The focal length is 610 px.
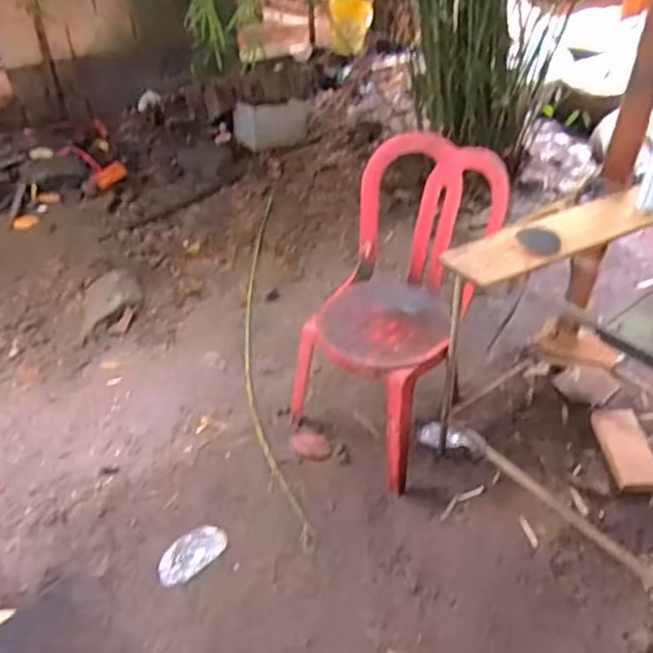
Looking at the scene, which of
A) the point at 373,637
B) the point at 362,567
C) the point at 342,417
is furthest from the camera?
the point at 342,417

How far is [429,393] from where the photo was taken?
2.190 metres

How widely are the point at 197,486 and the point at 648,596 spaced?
4.400ft

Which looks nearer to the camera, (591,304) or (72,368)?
(591,304)

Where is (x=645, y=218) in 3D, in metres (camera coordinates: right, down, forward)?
(0.878, -0.298, 1.671)

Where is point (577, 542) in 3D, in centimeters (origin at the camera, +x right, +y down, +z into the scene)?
(72.7, 62.7, 176.3)

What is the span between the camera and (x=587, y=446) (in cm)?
203.9

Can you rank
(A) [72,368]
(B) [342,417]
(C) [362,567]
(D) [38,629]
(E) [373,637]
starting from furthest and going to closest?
1. (A) [72,368]
2. (B) [342,417]
3. (C) [362,567]
4. (E) [373,637]
5. (D) [38,629]

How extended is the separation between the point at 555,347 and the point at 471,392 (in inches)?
15.64

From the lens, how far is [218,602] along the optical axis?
1672 mm

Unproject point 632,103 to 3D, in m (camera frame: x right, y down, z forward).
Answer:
(0.843, -0.614, 1.672)

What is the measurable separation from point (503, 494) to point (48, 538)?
4.665ft

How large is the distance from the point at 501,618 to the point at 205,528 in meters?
0.875

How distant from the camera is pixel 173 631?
62.24 inches

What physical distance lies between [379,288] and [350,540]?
817 mm

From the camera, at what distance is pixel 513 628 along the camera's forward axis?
5.158 ft

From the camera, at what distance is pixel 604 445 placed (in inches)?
79.73

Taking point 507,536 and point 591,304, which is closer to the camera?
point 507,536

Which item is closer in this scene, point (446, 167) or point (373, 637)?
point (373, 637)

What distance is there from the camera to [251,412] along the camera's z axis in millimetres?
2297

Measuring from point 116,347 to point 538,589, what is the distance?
6.567 ft

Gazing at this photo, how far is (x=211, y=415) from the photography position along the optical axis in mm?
2298

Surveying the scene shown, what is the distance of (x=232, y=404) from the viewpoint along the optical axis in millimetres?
2348
